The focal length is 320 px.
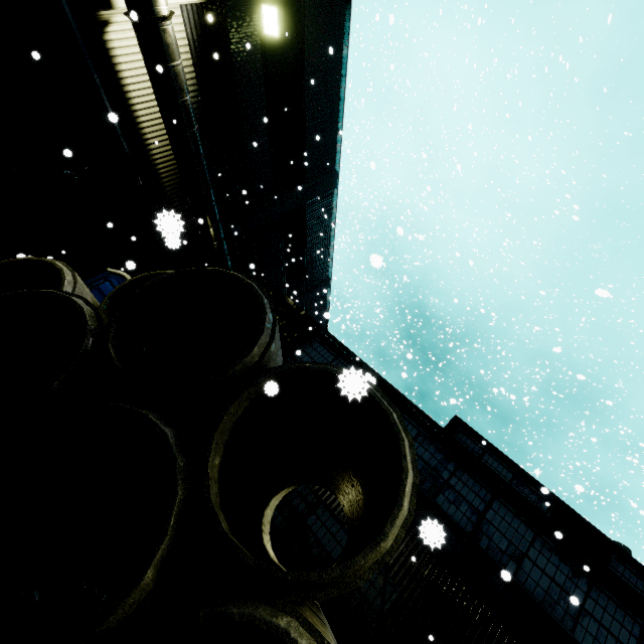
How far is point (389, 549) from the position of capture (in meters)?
2.60

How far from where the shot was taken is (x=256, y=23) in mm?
10875

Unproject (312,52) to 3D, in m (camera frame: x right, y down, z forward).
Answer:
(-0.38, -10.77, 12.88)

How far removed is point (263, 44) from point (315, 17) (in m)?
2.58

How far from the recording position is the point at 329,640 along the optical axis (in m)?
2.34

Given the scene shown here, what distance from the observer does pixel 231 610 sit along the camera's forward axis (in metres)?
2.26

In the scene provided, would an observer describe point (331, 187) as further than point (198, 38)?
Yes

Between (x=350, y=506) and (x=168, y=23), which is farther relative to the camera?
(x=168, y=23)

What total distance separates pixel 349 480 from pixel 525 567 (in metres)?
6.58

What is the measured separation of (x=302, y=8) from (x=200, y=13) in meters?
4.08

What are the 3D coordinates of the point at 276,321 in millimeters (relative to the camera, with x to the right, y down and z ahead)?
(-574, -6, 4035)

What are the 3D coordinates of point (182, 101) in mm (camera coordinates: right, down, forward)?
(-4058, -6431, 9375)

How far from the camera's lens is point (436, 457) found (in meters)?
10.1

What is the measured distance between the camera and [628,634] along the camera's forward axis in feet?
25.2

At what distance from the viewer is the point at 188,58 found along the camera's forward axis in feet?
33.2

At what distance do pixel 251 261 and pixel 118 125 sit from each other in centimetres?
832

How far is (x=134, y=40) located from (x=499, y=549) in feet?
56.4

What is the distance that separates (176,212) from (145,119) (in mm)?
3320

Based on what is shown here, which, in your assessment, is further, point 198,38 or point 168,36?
point 198,38

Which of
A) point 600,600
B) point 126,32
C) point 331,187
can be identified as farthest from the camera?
point 331,187

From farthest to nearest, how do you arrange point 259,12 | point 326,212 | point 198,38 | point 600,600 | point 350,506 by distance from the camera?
point 326,212 > point 259,12 > point 198,38 > point 600,600 > point 350,506

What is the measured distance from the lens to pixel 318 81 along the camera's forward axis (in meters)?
13.8

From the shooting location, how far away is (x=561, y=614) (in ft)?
25.8
